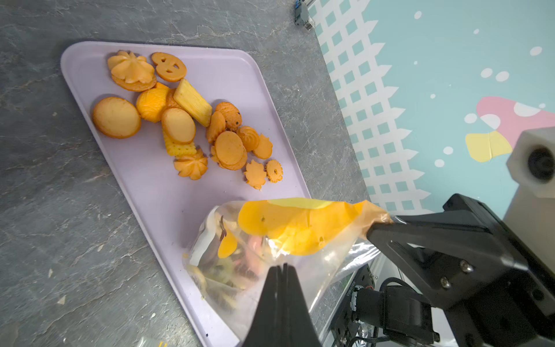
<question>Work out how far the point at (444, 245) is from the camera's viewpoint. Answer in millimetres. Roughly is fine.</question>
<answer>138</answer>
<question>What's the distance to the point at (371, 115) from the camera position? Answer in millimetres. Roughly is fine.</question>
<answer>609</answer>
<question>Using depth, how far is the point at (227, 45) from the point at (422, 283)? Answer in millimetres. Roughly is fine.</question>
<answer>409</answer>
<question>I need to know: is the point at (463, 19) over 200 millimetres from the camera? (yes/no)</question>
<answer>Yes.</answer>
